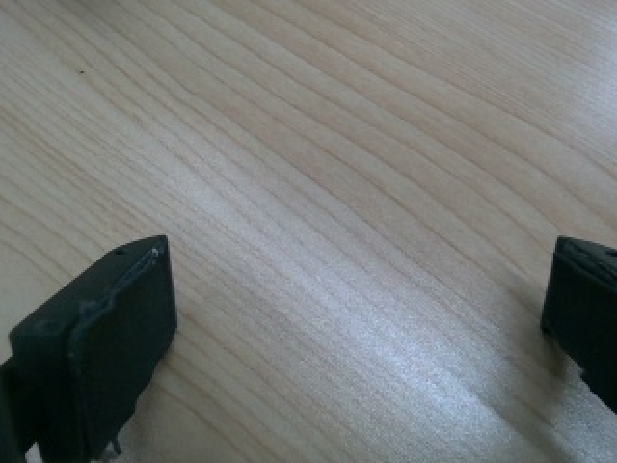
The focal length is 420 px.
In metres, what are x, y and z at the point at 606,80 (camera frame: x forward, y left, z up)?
(0.134, -0.098, 0.050)

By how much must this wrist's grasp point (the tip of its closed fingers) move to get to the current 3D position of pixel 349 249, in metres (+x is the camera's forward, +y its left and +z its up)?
(-0.003, 0.001, 0.002)

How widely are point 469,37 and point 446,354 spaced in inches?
4.36

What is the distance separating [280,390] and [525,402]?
0.054 metres

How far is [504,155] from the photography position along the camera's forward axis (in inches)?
4.76

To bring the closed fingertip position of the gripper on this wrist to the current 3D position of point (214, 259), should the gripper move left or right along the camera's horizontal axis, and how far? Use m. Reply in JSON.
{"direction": "left", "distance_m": 0.036}

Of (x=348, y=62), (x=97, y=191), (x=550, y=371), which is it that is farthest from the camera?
(x=348, y=62)

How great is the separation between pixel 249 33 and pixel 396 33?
0.170 feet

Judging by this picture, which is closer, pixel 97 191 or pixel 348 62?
pixel 97 191

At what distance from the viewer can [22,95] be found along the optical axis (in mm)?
138

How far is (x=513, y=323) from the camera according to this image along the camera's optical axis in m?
0.098

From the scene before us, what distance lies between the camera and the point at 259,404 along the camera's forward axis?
92mm

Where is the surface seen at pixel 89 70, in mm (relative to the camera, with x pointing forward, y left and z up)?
(142, 73, 54)

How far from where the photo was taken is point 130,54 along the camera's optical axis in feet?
0.476

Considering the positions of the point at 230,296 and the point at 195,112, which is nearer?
the point at 230,296

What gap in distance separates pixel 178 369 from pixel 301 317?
0.100ft

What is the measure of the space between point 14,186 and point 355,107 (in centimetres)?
10.2

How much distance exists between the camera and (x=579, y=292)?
7.3 centimetres

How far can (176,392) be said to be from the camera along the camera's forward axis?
0.094 meters

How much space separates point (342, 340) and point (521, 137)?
0.082 meters

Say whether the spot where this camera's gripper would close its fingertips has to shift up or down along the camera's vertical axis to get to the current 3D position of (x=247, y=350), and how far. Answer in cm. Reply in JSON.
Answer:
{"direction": "down", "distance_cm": 2.1}

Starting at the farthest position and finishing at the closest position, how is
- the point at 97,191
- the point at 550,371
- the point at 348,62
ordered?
the point at 348,62 > the point at 97,191 > the point at 550,371

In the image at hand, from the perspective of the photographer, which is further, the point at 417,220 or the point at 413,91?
the point at 413,91

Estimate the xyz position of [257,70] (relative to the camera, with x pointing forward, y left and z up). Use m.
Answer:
(0.140, 0.017, 0.054)

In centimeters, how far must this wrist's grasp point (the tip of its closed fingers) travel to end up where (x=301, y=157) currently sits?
3.3

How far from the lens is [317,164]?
0.121m

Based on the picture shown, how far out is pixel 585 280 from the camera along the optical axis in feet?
0.236
